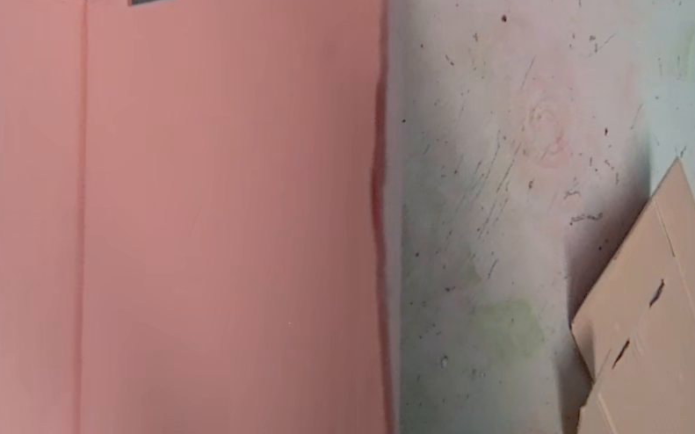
* **point (x=457, y=22) range from camera (centimetres):** 25
* **farther item, point (x=633, y=145) vs point (x=15, y=299):** point (x=633, y=145)
* **depth at point (x=21, y=151) (centimetres):** 16
* **distance camera to point (x=33, y=251) (centimetres):** 17
* **deeper of point (x=434, y=382) and point (x=141, y=31):** point (x=434, y=382)
